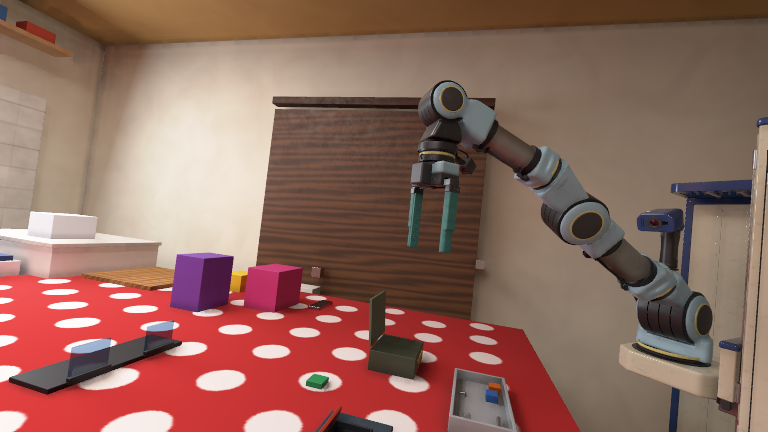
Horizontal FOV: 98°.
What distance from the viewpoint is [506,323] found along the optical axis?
2.04m

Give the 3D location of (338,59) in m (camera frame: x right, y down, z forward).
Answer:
(-0.328, -1.128, 2.432)

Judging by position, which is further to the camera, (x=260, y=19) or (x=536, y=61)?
(x=260, y=19)

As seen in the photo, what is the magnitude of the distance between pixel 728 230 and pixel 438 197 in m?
1.24

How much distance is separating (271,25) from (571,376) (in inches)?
117.70

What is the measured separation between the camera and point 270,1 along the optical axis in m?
2.14

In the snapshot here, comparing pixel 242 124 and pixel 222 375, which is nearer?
pixel 222 375

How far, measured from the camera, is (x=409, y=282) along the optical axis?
2.05 metres

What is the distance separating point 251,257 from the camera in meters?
2.51

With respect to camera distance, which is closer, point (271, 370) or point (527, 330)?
point (271, 370)

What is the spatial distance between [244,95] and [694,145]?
2.94 meters

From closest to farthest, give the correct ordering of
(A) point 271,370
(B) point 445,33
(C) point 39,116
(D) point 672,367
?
(D) point 672,367, (A) point 271,370, (B) point 445,33, (C) point 39,116

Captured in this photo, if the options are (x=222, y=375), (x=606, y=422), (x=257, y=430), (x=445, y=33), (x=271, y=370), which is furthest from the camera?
(x=445, y=33)

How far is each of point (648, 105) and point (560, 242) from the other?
3.011 feet

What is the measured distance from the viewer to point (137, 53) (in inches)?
114.70

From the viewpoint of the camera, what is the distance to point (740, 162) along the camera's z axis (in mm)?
1802

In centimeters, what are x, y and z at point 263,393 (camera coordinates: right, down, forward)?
(-28.7, 42.3, 80.4)

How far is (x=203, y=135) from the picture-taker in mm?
2686

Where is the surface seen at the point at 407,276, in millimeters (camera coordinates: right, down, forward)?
(143, 369, 2058)

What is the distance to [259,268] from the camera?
5.010 feet

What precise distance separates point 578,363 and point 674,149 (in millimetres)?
1318

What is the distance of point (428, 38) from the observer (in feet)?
7.46

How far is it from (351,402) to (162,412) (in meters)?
0.40
